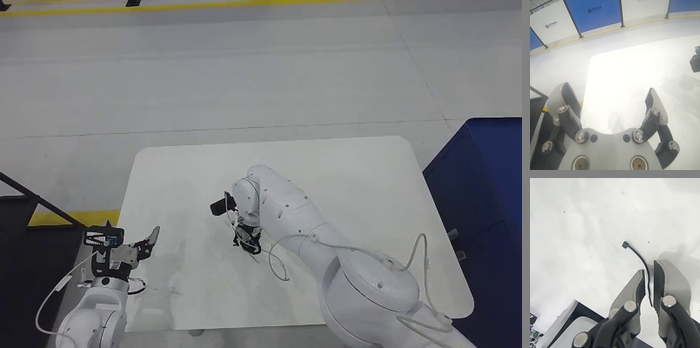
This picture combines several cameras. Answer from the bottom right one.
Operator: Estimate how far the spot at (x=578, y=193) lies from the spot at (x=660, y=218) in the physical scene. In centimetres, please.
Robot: 6.4
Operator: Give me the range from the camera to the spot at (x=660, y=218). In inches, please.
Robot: 3.4
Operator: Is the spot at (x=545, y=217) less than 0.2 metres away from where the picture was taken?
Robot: yes
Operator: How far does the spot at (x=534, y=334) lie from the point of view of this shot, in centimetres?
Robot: 467.4
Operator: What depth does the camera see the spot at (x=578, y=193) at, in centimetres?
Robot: 10.8
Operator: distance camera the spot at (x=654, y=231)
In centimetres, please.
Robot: 9.5
